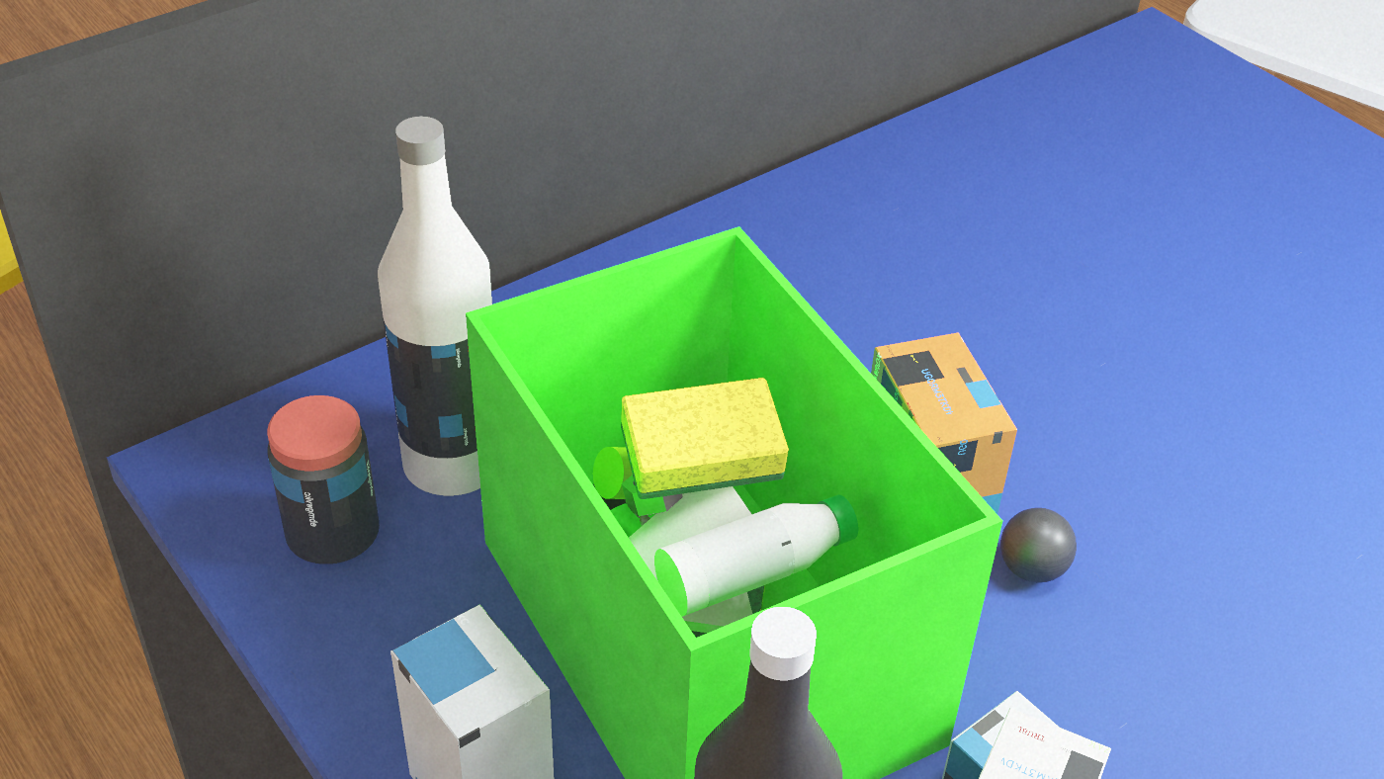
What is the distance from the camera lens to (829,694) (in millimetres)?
957

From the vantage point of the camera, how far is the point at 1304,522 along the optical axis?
4.047 feet

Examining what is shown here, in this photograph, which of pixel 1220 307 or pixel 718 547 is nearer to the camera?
pixel 718 547

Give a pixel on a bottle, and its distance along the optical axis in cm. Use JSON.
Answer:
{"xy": [432, 317], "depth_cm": 110.7}

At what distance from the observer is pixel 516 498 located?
107.6 cm

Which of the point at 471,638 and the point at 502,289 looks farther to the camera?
the point at 502,289

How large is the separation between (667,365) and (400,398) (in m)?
0.193

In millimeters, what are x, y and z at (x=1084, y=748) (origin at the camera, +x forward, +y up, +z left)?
(937, -204, -223)

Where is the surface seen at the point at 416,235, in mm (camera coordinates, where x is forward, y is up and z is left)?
(1084, 101, 181)

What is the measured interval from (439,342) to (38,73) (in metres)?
0.309

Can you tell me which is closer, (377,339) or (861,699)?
(861,699)

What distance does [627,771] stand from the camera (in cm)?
104.4

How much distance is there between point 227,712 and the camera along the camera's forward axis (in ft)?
5.076

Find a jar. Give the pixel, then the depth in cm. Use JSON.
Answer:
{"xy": [322, 479], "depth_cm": 111.1}

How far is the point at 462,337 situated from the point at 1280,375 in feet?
2.228

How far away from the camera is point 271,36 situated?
1152 millimetres

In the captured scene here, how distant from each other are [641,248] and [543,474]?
482 mm

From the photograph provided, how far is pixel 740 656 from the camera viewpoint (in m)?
0.883

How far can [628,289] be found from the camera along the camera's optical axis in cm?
109.3
